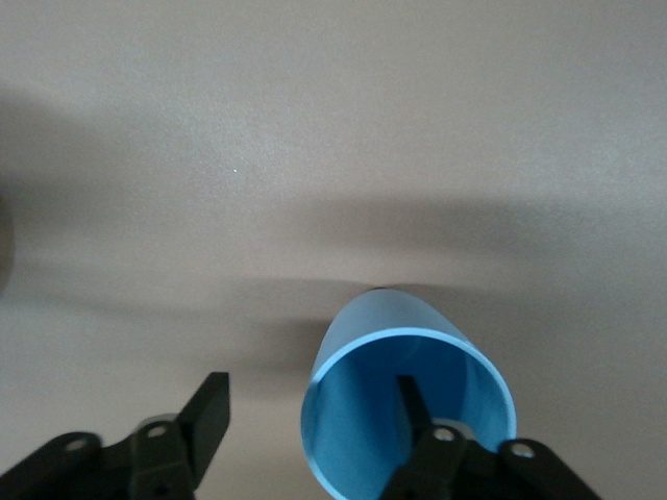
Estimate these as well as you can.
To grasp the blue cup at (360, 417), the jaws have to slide right.
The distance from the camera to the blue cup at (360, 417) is 20.4 cm.
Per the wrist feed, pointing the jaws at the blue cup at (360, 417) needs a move down.
